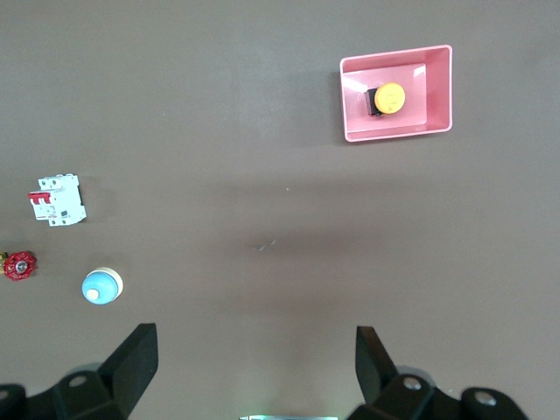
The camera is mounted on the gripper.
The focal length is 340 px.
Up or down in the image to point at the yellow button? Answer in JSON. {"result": "up"}
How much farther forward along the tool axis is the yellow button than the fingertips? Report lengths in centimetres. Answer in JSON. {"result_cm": 29.3}
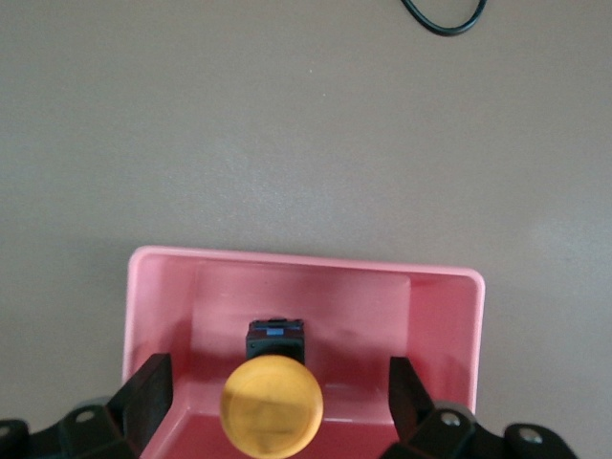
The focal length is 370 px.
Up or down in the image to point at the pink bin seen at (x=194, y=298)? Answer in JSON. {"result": "up"}
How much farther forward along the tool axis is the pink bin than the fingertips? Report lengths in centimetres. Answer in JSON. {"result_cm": 5.2}
